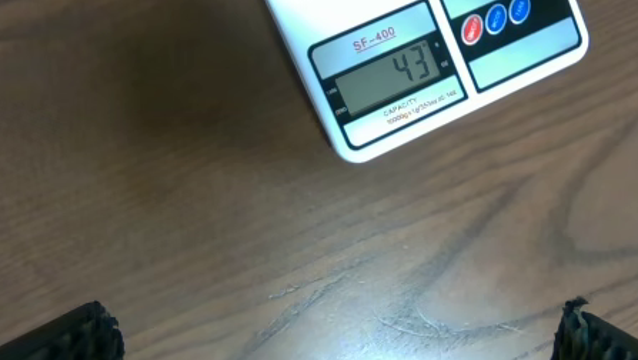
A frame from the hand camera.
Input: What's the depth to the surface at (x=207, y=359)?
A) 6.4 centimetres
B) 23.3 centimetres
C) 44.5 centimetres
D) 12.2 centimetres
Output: B) 23.3 centimetres
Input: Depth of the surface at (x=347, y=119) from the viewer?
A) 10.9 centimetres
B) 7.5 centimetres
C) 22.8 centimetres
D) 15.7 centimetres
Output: C) 22.8 centimetres
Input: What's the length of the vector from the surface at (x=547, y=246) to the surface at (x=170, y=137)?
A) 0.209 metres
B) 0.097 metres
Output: A) 0.209 metres
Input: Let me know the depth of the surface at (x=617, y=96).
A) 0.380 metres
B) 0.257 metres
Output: B) 0.257 metres
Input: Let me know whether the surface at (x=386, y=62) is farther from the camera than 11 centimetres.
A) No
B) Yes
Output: B) Yes
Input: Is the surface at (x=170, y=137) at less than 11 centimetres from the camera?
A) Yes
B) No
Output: B) No
